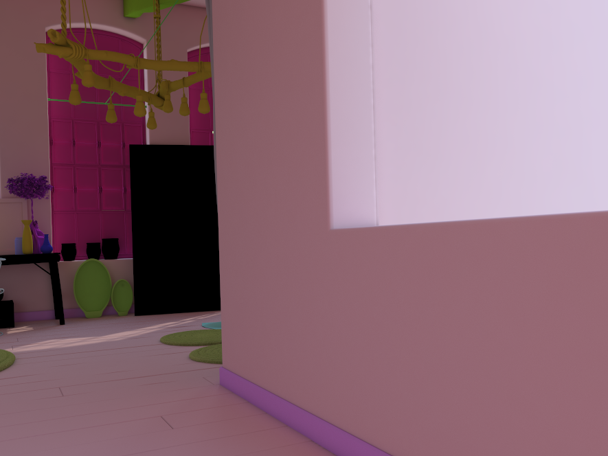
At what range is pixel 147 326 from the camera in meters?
6.57

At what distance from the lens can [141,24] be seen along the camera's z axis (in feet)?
26.6

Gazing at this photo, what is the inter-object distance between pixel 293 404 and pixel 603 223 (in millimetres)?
1843

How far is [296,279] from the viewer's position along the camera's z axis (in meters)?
2.80

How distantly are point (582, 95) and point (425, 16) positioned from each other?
43.4 inches

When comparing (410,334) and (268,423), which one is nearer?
(410,334)

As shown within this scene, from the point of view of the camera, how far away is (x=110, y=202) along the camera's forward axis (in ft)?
26.4

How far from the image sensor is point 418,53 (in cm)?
285

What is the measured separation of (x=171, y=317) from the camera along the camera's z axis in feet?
23.9

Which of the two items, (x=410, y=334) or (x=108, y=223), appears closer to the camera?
(x=410, y=334)

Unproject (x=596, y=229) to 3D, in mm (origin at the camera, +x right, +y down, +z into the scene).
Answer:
(672, 3, 1394)

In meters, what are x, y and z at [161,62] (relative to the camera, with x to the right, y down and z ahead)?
(-1.19, -1.39, 5.17)

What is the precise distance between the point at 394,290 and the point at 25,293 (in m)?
6.44

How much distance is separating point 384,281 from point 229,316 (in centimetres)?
168

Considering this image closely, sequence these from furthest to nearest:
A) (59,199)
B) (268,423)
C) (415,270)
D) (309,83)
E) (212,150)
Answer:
(212,150) → (59,199) → (268,423) → (309,83) → (415,270)

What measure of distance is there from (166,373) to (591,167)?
9.70ft

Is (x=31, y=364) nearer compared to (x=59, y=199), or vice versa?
(x=31, y=364)

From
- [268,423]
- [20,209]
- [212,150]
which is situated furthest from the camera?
[212,150]

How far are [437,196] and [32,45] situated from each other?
21.1ft

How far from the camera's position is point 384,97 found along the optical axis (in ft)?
9.03

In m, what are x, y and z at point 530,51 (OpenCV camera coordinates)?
(1.17, -0.91, 3.17)

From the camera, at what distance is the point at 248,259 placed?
3336 millimetres

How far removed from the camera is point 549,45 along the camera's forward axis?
324cm
